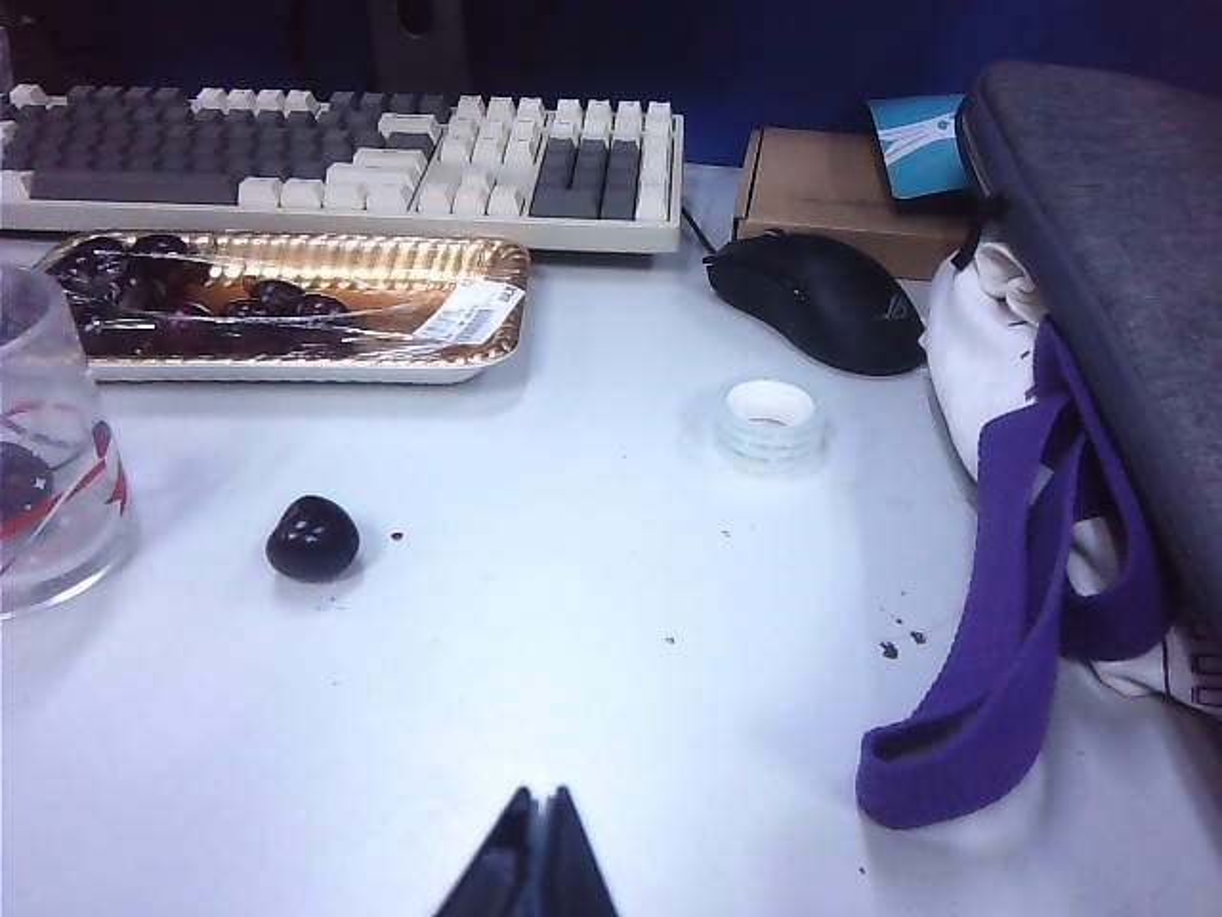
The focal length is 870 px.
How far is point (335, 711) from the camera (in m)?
0.253
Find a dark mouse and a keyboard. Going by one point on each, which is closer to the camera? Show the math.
Dark mouse: at (821, 291), depth ~ 41.4 cm
Keyboard: at (575, 176), depth ~ 50.6 cm
Compare the depths: 41.4 < 50.6
Closer: dark mouse
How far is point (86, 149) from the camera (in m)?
0.524
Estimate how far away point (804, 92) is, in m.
0.605
